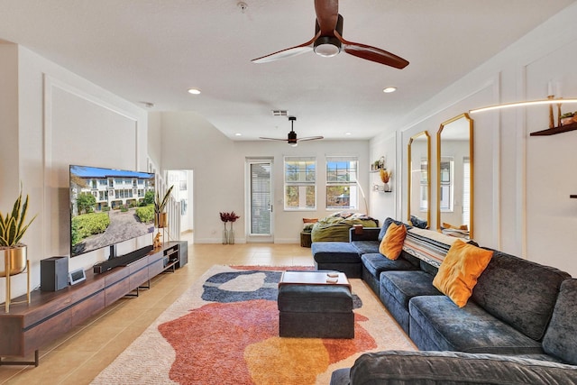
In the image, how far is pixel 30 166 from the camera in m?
2.64

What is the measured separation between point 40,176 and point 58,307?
1294mm

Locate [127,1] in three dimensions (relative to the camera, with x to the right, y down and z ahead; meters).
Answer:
(-1.07, -1.27, 1.85)

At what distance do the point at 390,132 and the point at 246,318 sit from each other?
440cm

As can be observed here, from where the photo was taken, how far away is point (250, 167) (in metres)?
7.31

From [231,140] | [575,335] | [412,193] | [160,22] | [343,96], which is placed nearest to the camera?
[575,335]

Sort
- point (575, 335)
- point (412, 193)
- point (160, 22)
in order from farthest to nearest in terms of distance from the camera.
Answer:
point (412, 193)
point (160, 22)
point (575, 335)

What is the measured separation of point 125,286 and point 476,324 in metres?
3.52

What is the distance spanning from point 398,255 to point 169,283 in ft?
10.9

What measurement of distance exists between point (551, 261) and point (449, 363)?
209cm

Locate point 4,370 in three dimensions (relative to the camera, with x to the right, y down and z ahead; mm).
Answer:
(-2180, 1365, 2145)

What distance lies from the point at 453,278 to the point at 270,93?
288 centimetres

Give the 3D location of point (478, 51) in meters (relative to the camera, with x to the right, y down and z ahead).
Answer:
(1.71, -1.27, 2.52)

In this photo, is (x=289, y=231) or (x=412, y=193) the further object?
(x=289, y=231)

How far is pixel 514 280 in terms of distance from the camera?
1.98 m

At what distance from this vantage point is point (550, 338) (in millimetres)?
1604

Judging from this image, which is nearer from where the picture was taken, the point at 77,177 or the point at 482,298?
the point at 482,298

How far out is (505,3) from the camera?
1.85m

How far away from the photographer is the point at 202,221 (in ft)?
23.3

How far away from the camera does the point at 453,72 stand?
9.75 ft

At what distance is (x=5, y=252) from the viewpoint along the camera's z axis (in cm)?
214

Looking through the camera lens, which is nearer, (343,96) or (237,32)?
(237,32)

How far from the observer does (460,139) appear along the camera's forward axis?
317 centimetres
